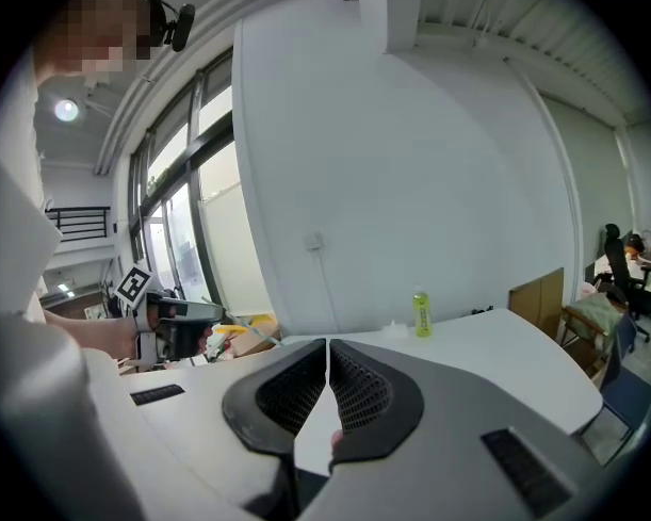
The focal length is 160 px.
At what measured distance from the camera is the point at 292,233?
845 millimetres

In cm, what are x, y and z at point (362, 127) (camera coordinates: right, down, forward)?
(18.7, -68.0, 67.0)

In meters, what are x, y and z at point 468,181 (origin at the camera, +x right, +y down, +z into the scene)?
(0.701, -0.388, 0.584)

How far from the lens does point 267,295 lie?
918 millimetres

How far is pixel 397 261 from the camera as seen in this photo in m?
0.735

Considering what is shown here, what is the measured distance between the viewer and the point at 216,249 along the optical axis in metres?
1.363

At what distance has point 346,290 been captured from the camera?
0.818 metres

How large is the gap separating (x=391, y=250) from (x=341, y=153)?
0.546 metres

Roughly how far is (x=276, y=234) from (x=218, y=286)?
39.83 inches

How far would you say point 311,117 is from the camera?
0.721m

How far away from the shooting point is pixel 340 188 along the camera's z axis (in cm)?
74.9

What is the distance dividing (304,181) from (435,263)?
779 millimetres

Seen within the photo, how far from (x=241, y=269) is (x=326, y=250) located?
0.889 m

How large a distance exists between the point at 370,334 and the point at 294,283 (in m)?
0.473

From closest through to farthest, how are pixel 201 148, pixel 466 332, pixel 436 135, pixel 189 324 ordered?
1. pixel 189 324
2. pixel 466 332
3. pixel 436 135
4. pixel 201 148

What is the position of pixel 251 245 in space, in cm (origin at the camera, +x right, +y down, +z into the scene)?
(-59.1, -11.9, 123.0)

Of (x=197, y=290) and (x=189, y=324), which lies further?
(x=197, y=290)

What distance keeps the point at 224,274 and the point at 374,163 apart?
59.02 inches

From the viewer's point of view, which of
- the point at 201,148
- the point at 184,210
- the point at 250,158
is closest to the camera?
the point at 250,158

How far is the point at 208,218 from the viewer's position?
1.350 metres

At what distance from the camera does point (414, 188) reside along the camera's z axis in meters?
0.663

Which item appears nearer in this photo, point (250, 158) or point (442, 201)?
point (442, 201)

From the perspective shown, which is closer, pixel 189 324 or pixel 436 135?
pixel 189 324
